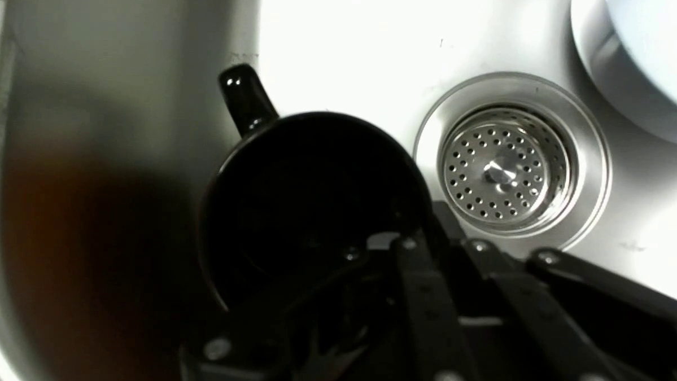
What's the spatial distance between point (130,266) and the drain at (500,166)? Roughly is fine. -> Measured point to point, point (130,266) and the drain at (500,166) are 23 cm apart.
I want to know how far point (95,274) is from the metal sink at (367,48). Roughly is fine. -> A straight line from point (95,274) to the metal sink at (367,48) would be 22 cm long.
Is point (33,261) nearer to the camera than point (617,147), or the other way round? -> The nearer to the camera, of point (617,147) and point (33,261), is point (33,261).
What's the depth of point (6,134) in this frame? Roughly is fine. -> The camera is separated from point (6,134) by 13 cm.
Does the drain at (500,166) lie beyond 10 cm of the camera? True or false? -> true
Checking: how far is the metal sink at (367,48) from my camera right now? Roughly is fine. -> The depth of the metal sink at (367,48) is 29 cm.
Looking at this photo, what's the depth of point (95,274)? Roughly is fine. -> The depth at point (95,274) is 16 cm.
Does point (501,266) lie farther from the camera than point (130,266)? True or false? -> false
